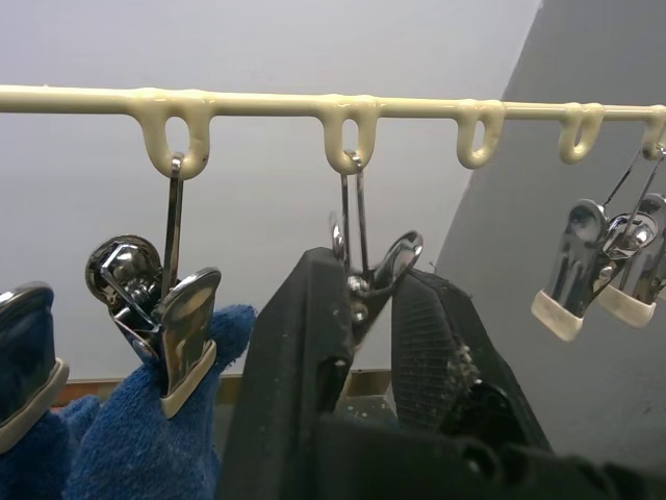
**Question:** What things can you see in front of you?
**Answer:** A rod with loops, metal clips, blue fabric, your black gripper and a wall.

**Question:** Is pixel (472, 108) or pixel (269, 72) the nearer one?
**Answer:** pixel (472, 108)

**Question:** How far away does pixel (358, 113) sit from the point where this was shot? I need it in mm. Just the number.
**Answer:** 119

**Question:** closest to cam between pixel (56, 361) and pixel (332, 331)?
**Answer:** pixel (332, 331)

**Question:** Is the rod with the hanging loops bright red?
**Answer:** No, it's cream-coloured.

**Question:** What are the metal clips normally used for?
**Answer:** They are normally used to hold clothes or cloth items so they can hang.

